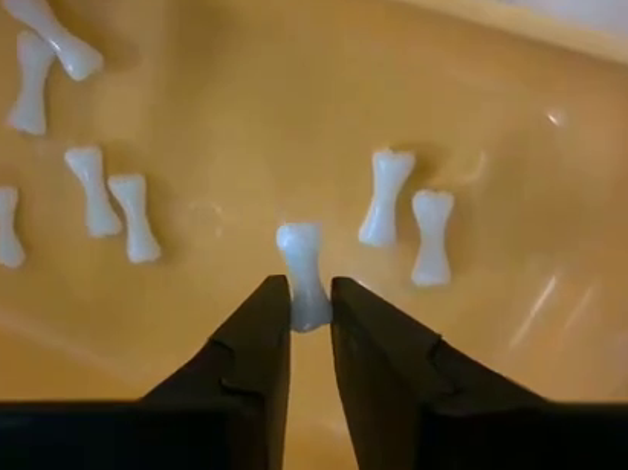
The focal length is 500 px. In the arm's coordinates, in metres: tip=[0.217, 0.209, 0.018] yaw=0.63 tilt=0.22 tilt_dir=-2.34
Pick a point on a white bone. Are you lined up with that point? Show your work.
White bone: at (303, 299)
Where the gripper would land: (322, 254)
Offset right in the picture: about -0.001 m
Offset up in the picture: about 0.003 m
Picture right, in the arm's axes = (cos(yaw), sin(yaw)) = (cos(0.63), sin(0.63)) = (0.808, 0.589)
Picture up, in the arm's axes = (-sin(yaw), cos(yaw)) = (-0.589, 0.808)
Move = offset right * picture right + offset up * picture up = -0.001 * (0.808, 0.589) + 0.003 * (-0.589, 0.808) = (-0.003, 0.002) m
Goal = tip + move = (0.217, 0.209) + (-0.003, 0.002) = (0.214, 0.211) m
Distance to move = sqrt((-0.003)^2 + 0.002^2) = 0.004 m
Lined up (within 0.02 m)? 0.004 < 0.02, so yes
